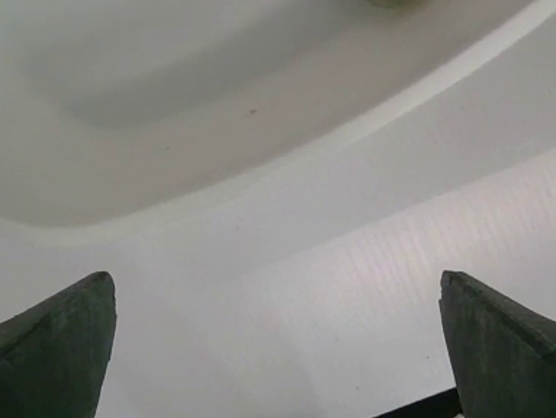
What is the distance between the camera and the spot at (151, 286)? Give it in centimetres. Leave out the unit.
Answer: 30.2
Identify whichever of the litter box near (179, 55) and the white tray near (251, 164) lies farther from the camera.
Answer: litter box
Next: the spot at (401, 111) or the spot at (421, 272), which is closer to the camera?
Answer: spot at (401, 111)
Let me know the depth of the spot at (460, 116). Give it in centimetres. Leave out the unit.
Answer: 27.5
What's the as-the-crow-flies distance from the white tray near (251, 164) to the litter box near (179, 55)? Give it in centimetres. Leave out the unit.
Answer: 8.8
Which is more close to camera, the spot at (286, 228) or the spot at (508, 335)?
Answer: spot at (508, 335)
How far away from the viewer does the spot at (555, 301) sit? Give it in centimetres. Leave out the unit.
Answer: 30.3
